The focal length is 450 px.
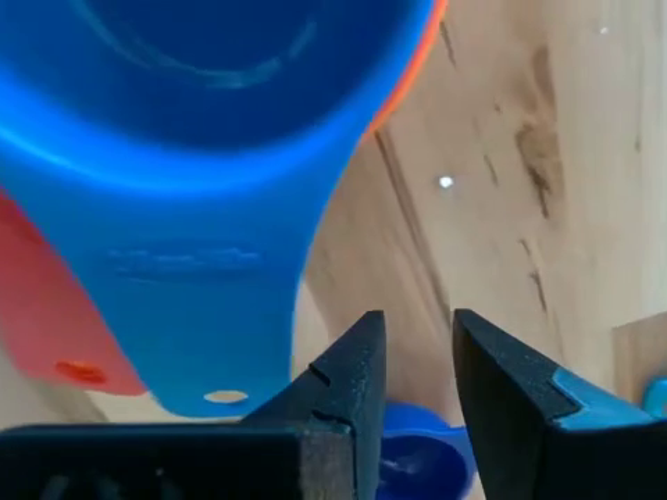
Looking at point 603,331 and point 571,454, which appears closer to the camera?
point 571,454

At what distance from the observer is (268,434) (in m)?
0.04

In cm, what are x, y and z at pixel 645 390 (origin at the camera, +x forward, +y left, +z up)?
(17.5, -13.0, -5.9)

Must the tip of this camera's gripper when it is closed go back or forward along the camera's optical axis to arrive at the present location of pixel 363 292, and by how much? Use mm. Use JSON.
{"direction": "forward", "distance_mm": 43}

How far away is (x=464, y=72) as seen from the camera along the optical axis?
12.1cm

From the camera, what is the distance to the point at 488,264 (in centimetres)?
14.7

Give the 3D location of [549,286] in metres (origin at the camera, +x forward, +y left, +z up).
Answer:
(0.152, -0.076, -0.013)

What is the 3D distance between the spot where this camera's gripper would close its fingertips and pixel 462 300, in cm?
5.1

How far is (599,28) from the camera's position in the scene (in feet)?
0.38

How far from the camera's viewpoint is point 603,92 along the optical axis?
123 millimetres

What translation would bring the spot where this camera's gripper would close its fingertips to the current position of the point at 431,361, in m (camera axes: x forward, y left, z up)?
(0.057, -0.015, -0.023)

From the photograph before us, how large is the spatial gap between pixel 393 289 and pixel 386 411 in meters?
0.05

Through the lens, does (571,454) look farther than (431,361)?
No

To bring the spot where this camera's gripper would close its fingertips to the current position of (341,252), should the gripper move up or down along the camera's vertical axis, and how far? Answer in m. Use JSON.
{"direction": "up", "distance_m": 0.018}

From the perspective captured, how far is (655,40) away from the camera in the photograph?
4.61 inches

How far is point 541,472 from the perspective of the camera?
0.06m

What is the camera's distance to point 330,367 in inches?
2.92

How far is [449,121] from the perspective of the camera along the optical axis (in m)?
0.13

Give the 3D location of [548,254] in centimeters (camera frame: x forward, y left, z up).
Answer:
(14.6, -7.3, -0.2)

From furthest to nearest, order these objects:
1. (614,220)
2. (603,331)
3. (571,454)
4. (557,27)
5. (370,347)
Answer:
(603,331) > (614,220) > (557,27) > (370,347) > (571,454)

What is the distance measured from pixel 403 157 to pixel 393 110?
0.045ft

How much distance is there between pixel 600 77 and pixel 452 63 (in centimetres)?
4.4

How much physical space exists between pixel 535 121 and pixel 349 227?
6.4 cm

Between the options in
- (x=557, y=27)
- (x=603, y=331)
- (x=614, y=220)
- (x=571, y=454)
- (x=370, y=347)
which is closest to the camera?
(x=571, y=454)

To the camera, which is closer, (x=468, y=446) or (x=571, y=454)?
(x=571, y=454)

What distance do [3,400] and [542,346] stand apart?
0.632ft
